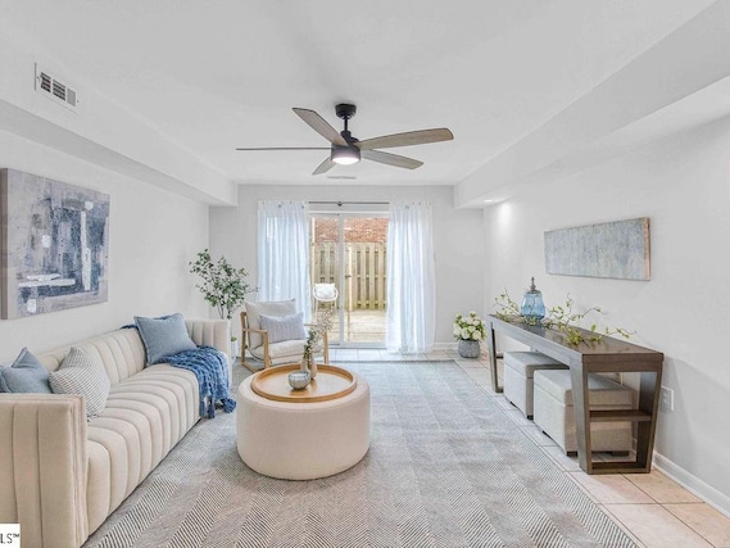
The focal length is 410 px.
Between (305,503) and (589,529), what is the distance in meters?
1.52

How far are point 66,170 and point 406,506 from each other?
326cm

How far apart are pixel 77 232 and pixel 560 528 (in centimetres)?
369

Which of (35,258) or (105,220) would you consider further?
(105,220)

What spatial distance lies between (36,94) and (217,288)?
3326 millimetres

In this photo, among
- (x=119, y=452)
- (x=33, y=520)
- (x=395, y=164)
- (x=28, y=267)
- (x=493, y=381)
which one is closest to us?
(x=33, y=520)

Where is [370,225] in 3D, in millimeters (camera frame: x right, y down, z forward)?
(74, -732, 6186)

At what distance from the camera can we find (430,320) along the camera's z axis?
6.03 meters

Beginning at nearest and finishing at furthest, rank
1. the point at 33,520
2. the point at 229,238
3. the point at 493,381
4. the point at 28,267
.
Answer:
the point at 33,520 < the point at 28,267 < the point at 493,381 < the point at 229,238

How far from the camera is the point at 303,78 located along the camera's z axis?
2483 mm

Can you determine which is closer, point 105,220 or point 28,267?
point 28,267

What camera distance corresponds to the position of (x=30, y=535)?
73.4 inches

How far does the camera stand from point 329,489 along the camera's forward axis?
251 centimetres

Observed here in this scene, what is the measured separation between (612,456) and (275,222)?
183 inches

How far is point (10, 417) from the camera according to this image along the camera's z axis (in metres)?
1.81

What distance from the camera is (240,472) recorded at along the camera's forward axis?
106 inches

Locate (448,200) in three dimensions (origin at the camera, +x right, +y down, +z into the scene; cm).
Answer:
(121, -106, 603)

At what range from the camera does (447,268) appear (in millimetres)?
6104

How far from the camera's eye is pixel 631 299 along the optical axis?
3.01 meters

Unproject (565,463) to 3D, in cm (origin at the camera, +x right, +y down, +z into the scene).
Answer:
(137, 130, 286)

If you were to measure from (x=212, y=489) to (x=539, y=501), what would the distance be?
6.37ft

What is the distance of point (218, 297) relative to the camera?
210 inches
